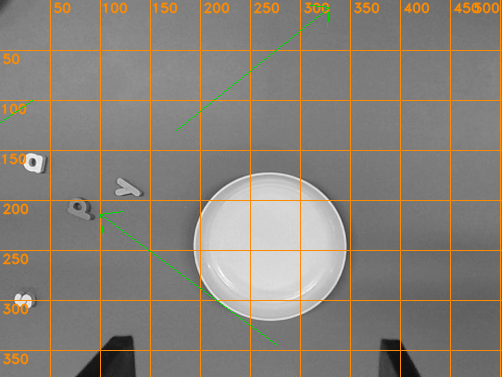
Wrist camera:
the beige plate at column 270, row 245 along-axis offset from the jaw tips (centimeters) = 39.3
